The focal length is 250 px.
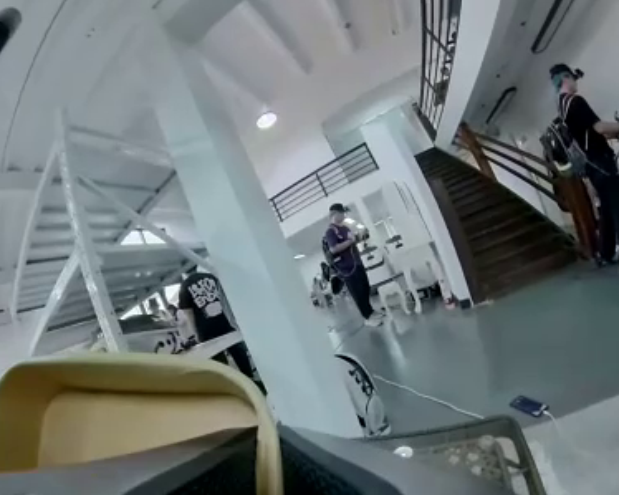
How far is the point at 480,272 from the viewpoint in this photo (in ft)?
7.806

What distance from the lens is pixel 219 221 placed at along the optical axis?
0.887 m

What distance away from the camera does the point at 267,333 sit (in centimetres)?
82.1

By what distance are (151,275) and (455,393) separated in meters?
1.661

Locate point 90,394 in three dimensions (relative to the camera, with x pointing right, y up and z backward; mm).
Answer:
(-130, -81, -96)

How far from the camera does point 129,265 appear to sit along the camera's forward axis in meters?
0.816

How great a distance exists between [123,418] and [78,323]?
1669 millimetres

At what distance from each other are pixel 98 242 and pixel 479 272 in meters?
3.266

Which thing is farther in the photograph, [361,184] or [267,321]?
[361,184]

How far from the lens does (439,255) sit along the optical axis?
264.3cm

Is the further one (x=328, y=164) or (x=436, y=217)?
(x=328, y=164)

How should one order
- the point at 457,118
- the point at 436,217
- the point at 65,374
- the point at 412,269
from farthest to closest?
1. the point at 457,118
2. the point at 412,269
3. the point at 436,217
4. the point at 65,374

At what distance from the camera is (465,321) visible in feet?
6.175

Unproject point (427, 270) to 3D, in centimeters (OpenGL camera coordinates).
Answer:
(157.7, -25.8, -324.2)

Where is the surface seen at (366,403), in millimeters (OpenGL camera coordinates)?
(282, -691, -990)

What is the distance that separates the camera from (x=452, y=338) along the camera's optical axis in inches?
67.26

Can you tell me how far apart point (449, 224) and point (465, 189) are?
6.077 feet

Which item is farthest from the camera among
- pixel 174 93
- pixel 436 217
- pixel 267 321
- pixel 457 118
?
pixel 457 118

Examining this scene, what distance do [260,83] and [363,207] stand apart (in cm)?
372.9

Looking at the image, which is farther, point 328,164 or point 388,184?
point 328,164

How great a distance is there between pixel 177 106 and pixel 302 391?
1263 millimetres

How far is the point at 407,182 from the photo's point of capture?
2.821m

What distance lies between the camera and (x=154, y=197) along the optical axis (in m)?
1.207
